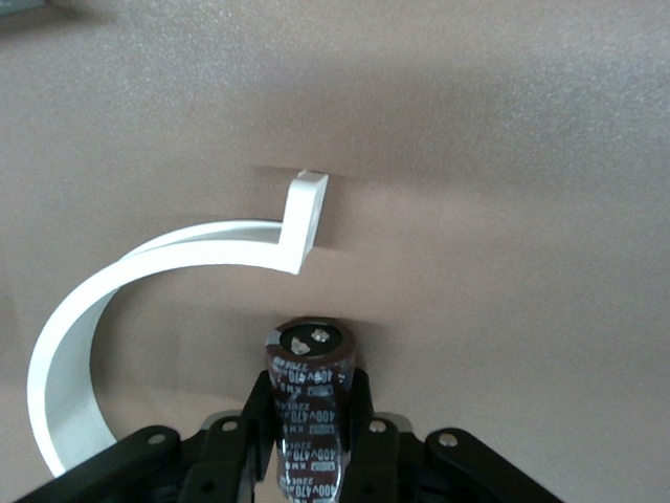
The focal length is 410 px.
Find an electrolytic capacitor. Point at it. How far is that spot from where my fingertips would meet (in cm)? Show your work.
Where the fingertips would meet: pixel (312, 409), depth: about 16.4 cm
Electrolytic capacitor: pixel (313, 398), depth: about 12.5 cm
Ahead = object depth - fingertip depth = 12.5 - 16.4 = -3.9 cm
Right of the fingertips: about 0.3 cm
Down from the fingertips: about -1.8 cm
Total distance = sqrt(ahead^2 + right^2 + down^2) = sqrt((-3.9)^2 + 0.3^2 + (-1.8)^2) = 4.3 cm
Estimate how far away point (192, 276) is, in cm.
14.4
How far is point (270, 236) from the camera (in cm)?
11.9
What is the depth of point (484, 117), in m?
0.117
